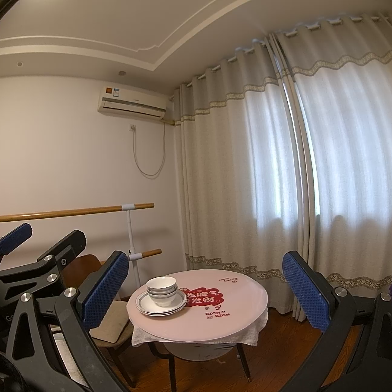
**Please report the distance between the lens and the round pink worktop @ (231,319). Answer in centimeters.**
51.7 cm

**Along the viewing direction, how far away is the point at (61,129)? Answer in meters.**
1.393 m

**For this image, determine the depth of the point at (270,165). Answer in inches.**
52.5 in

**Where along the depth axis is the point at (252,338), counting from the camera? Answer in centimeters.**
46.5 cm

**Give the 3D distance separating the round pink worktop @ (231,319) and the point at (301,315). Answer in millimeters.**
1003 mm

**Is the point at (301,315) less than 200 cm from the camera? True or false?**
true

